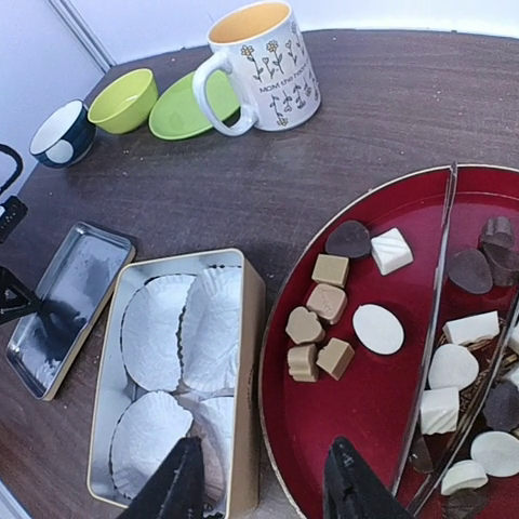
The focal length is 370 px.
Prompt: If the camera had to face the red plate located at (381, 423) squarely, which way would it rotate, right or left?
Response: Right

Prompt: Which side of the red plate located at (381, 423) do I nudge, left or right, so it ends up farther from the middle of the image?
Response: Left

